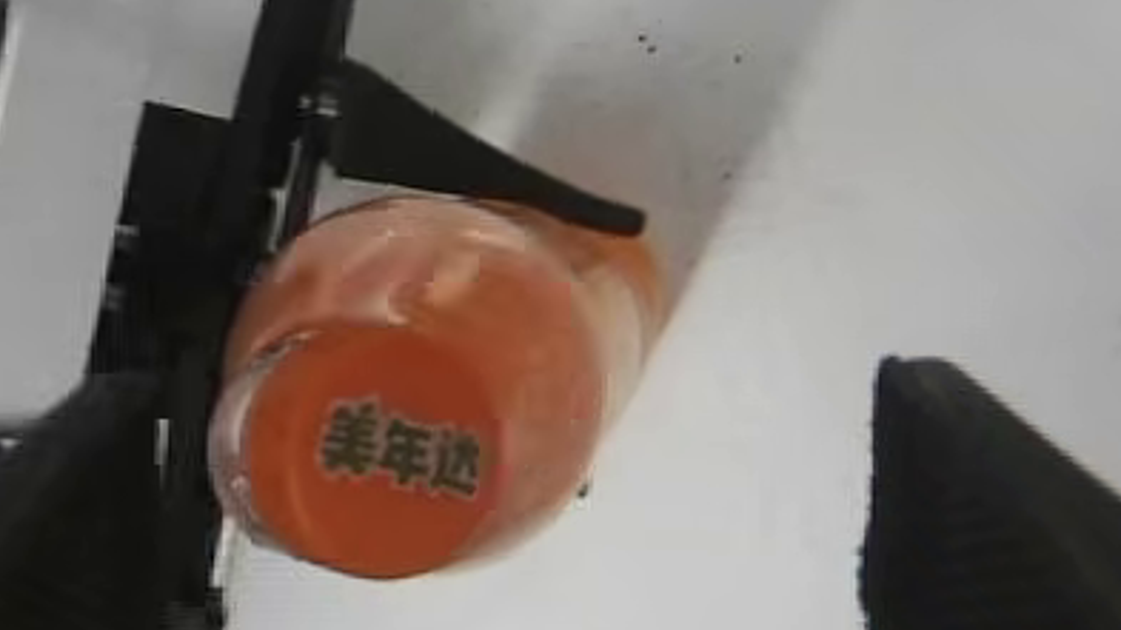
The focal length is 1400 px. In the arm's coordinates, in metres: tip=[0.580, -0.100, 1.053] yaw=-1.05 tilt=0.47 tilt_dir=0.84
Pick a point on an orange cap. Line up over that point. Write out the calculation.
Orange cap: pixel (369, 434)
Going straight down, the gripper lands at: (590, 373)
Gap right in the picture ≈ -0.023 m
Gap up in the picture ≈ -0.003 m
Picture right, in the arm's axes = (cos(yaw), sin(yaw)) = (cos(-1.05), sin(-1.05)) = (0.498, -0.867)
Picture up, in the arm's axes = (-sin(yaw), cos(yaw)) = (0.867, 0.498)
Move = gap right × picture right + gap up × picture up = -0.023 × (0.498, -0.867) + (-0.003) × (0.867, 0.498) = (-0.014, 0.018) m
Target = tip + move = (0.580, -0.100) + (-0.014, 0.018) = (0.566, -0.082) m
Distance to move = √((-0.014)² + 0.018²) = 0.023 m
Lined up before moving (within 0.02 m)? 0.023 ≥ 0.02, so no
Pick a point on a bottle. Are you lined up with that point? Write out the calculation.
Bottle: pixel (440, 352)
Going straight down, the gripper lands at: (590, 373)
Gap right in the picture ≈ -0.015 m
Gap up in the picture ≈ 0.006 m
Picture right, in the arm's axes = (cos(yaw), sin(yaw)) = (cos(-1.05), sin(-1.05)) = (0.498, -0.867)
Picture up, in the arm's axes = (-sin(yaw), cos(yaw)) = (0.867, 0.498)
Move = gap right × picture right + gap up × picture up = -0.015 × (0.498, -0.867) + 0.006 × (0.867, 0.498) = (-0.002, 0.016) m
Target = tip + move = (0.580, -0.100) + (-0.002, 0.016) = (0.578, -0.084) m
Distance to move = √((-0.002)² + 0.016²) = 0.016 m
Lined up (within 0.02 m)? 0.016 < 0.02, so yes
